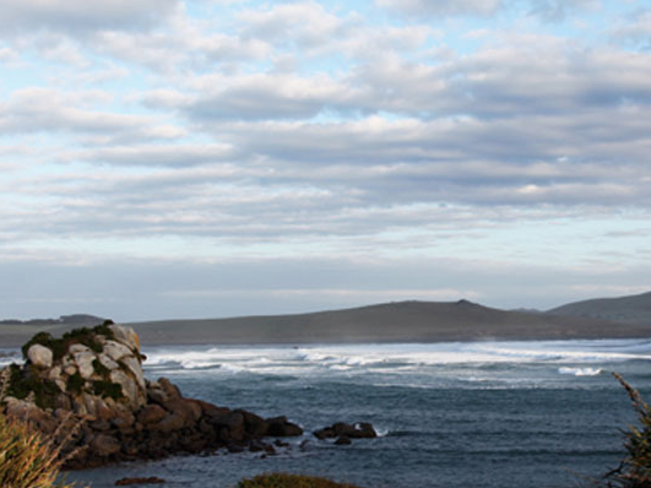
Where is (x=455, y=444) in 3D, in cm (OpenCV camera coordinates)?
(462, 719, 3122)

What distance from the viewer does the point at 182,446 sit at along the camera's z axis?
32824mm

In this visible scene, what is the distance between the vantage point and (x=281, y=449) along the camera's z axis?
32218mm

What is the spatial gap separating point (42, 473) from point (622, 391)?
38.1 meters

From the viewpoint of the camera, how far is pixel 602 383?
52.8m

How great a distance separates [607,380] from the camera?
55.1m

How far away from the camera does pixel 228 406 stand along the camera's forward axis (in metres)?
46.2

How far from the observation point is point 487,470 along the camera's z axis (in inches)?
1012

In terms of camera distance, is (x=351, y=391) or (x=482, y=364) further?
(x=482, y=364)

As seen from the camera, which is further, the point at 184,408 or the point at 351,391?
the point at 351,391

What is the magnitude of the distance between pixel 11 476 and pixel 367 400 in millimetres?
37125

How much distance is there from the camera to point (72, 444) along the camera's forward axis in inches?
1280

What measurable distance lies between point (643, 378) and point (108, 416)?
37027 millimetres

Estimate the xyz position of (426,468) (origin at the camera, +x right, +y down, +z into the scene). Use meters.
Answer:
(3.04, 6.86, 26.62)

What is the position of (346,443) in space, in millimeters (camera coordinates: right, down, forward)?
(789, 7327, 32573)

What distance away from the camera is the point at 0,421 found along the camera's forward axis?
12484mm

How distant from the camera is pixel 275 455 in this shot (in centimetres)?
3088

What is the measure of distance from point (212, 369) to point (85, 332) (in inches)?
1506

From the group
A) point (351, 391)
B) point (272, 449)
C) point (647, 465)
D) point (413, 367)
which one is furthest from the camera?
point (413, 367)

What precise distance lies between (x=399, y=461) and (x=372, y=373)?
4021cm

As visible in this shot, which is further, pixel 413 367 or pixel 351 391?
pixel 413 367

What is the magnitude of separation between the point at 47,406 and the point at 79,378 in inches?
74.2

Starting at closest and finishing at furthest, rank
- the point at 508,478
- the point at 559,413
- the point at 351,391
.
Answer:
the point at 508,478, the point at 559,413, the point at 351,391
